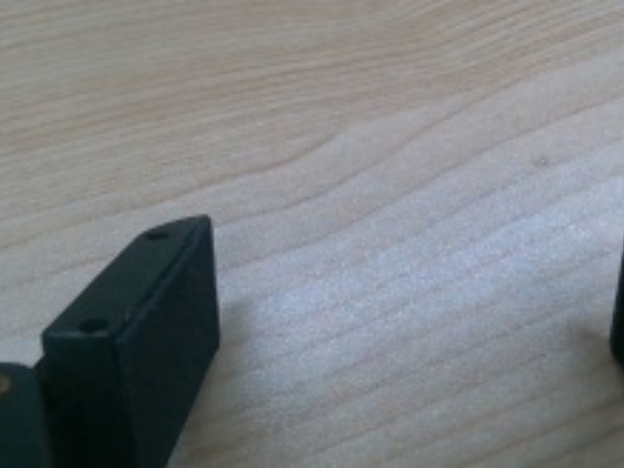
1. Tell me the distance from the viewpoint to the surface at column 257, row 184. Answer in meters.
Looking through the camera, the surface at column 257, row 184 is about 0.125m away.
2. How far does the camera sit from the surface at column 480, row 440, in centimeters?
Along the camera's viewing axis, the surface at column 480, row 440 is 9.9cm out.
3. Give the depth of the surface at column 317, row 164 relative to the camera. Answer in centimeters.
Relative to the camera, the surface at column 317, row 164 sits at a depth of 12.6cm.
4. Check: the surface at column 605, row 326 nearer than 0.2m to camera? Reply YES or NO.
YES
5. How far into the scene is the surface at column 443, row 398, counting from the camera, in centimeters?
The surface at column 443, row 398 is at a depth of 10.3cm.
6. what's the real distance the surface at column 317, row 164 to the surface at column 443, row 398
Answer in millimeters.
The segment joining the surface at column 317, row 164 and the surface at column 443, row 398 has a length of 52mm.
